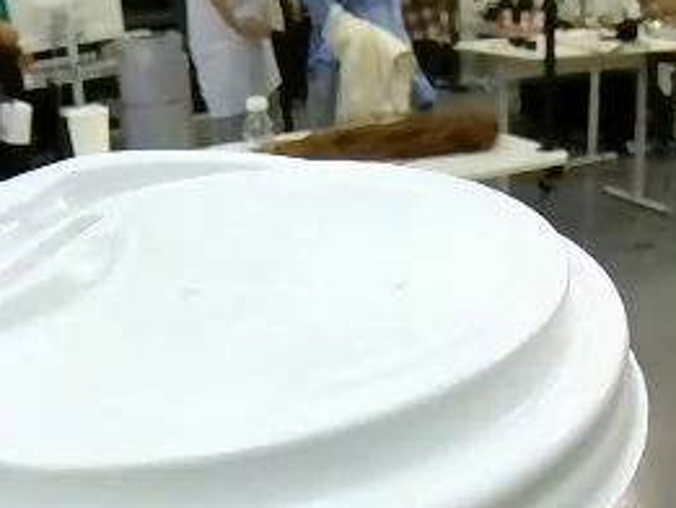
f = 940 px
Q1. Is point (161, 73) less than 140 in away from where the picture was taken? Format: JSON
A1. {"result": false}

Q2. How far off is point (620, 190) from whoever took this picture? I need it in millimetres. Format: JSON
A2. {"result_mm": 5019}

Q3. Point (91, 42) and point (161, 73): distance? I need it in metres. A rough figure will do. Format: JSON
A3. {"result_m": 0.58}

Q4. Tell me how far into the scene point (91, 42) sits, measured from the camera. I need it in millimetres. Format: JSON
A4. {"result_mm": 5112}

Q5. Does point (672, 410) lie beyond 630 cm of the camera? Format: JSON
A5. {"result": false}

